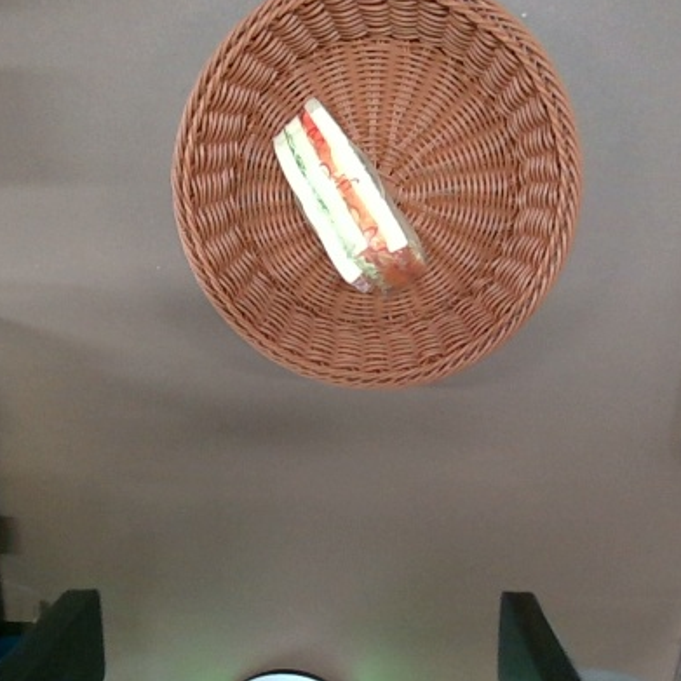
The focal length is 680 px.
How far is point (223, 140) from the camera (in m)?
0.501
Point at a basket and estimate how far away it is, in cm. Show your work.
Location: (490, 288)
Endpoints: (174, 210), (578, 143)
Size in the image = sqrt((578 - 174)^2 + (210 - 143)^2) = 410 px
Physical size ≈ 29.1 cm
Distance = focal length * physical size / size in the image = 680 * 29.1 / 410 = 48.3 cm
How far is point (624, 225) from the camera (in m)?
0.537
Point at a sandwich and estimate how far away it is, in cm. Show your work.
Location: (347, 201)
Endpoints: (309, 221), (377, 176)
Size in the image = sqrt((377 - 309)^2 + (221 - 176)^2) = 82 px
Physical size ≈ 5.4 cm
Distance = focal length * physical size / size in the image = 680 * 5.4 / 82 = 44.8 cm
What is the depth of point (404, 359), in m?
0.537
